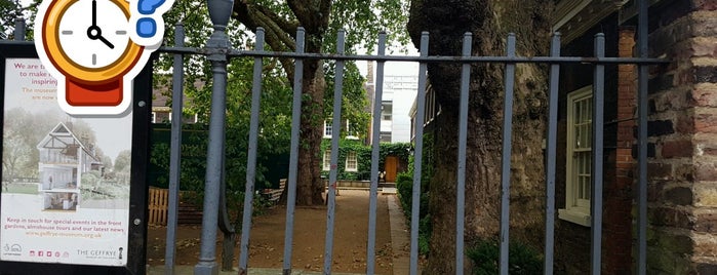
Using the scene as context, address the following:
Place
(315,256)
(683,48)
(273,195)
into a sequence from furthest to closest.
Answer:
(273,195)
(315,256)
(683,48)

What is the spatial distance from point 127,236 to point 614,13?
588 cm

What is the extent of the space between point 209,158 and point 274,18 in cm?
1195

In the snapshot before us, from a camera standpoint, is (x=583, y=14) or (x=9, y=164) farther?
(x=583, y=14)

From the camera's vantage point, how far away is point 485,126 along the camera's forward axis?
399 cm

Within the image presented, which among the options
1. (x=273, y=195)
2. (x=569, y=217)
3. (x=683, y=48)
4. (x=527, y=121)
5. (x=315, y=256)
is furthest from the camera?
(x=273, y=195)

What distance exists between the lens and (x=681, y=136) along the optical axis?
256cm

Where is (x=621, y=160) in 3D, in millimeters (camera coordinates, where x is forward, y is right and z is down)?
(5711, 2787, 245)

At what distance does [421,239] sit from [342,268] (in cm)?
187

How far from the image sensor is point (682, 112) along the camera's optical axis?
8.39 ft

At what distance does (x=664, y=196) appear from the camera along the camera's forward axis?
2686mm

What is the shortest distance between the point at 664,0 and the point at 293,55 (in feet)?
6.28

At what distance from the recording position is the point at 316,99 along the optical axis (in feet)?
53.0

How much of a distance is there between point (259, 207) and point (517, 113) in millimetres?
6116

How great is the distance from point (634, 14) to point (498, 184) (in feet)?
9.40

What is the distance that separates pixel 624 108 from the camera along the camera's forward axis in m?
5.95

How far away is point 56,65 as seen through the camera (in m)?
2.73

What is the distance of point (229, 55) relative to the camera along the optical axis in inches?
111

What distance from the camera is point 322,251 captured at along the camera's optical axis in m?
9.85

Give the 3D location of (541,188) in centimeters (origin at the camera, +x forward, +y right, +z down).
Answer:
(410, 139, 39)

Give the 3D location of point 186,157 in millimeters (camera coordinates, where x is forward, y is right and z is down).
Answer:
(8094, -2592, 301)

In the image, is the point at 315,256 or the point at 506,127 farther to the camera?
the point at 315,256
